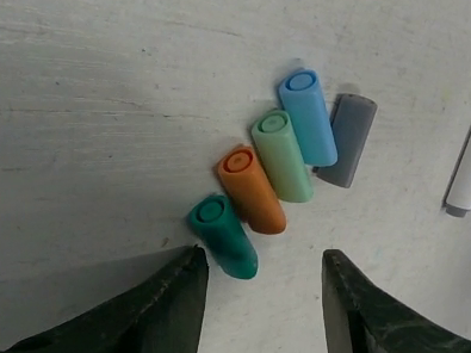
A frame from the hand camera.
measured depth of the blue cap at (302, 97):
13.4 centimeters
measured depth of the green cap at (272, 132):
13.4 centimeters
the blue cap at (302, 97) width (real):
1.0 centimeters
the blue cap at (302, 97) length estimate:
3.1 centimeters
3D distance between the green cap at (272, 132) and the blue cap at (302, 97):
1.3 centimeters
